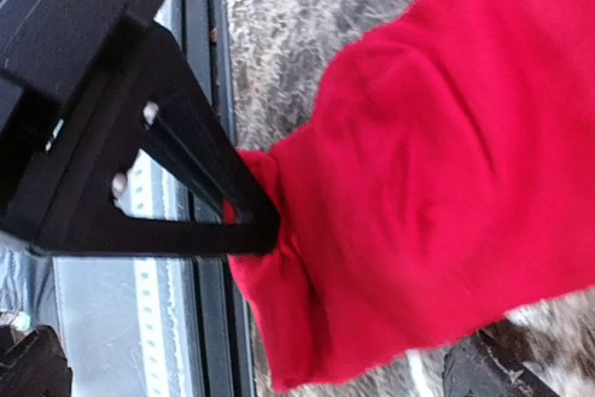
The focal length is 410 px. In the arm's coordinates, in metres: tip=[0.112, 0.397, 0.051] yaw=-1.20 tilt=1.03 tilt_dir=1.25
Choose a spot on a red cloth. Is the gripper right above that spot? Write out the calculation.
Red cloth: pixel (465, 181)
Where the gripper would land: (380, 323)
Offset right in the picture ≈ 0.024 m
Offset up in the picture ≈ 0.038 m
Picture right, in the arm's axes = (cos(yaw), sin(yaw)) = (cos(-1.20), sin(-1.20)) = (0.362, -0.932)
Picture up, in the arm's axes = (-sin(yaw), cos(yaw)) = (0.932, 0.362)
Move = offset right * picture right + offset up * picture up = 0.024 * (0.362, -0.932) + 0.038 * (0.932, 0.362) = (0.044, -0.009) m
Goal = tip + move = (0.112, 0.397) + (0.044, -0.009) = (0.156, 0.388) m
Length of the move = sqrt(0.044^2 + (-0.009)^2) = 0.045 m
Lined up (within 0.02 m)? 0.045 >= 0.02, so no
